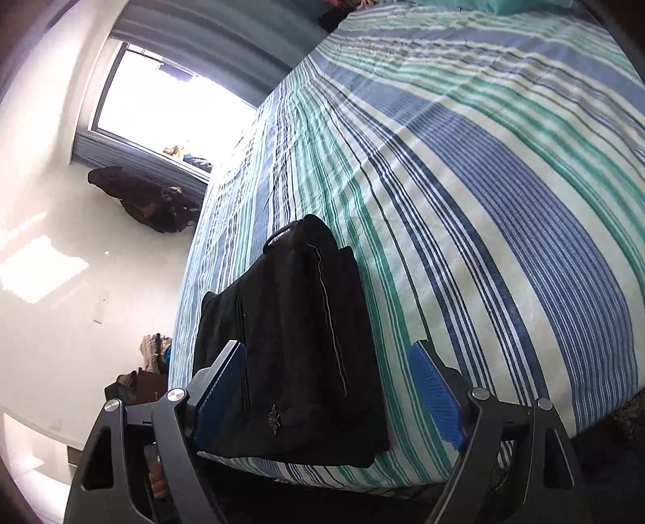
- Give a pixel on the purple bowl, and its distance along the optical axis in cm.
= no purple bowl in view
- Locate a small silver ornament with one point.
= <274, 419>
